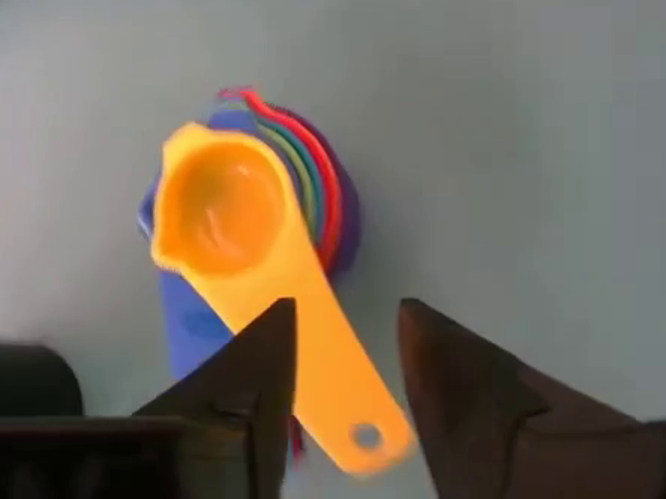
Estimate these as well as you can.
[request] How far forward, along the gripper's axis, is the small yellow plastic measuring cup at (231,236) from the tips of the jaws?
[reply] 2.6 inches
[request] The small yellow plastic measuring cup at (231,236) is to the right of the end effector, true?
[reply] no
